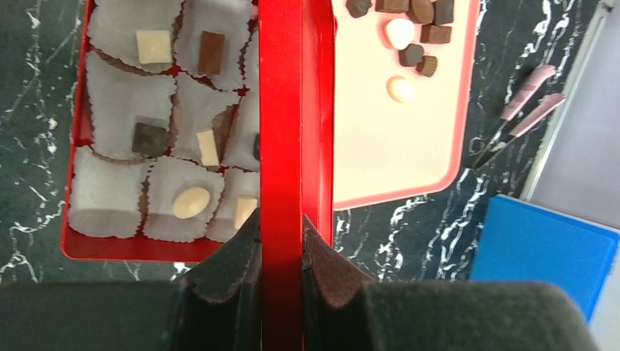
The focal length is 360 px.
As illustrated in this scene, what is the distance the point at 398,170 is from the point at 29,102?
1.332ft

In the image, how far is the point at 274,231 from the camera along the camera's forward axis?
102 mm

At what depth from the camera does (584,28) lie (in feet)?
1.851

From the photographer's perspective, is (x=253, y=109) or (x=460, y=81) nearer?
(x=253, y=109)

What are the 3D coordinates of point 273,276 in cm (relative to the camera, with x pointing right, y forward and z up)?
(-1.1, 10.3, -2.9)

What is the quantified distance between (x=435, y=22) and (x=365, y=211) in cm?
24.0

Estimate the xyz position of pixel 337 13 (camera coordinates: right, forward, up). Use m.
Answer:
(0.029, 0.383, 0.171)

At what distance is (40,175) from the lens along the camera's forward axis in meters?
0.307

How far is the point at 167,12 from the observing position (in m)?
0.299

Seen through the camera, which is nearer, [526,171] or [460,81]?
[460,81]

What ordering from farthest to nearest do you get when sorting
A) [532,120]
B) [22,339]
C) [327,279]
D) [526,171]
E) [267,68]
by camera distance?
[526,171], [532,120], [267,68], [327,279], [22,339]

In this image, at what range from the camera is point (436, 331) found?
32 mm

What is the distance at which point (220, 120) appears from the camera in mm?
344

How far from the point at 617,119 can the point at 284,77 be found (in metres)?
0.691

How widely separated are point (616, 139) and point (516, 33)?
24.8 centimetres

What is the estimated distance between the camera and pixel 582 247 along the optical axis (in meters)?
0.486

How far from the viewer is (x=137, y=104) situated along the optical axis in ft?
1.030

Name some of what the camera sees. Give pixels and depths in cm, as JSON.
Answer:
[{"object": "red lid", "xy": [294, 98], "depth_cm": 10.0}]
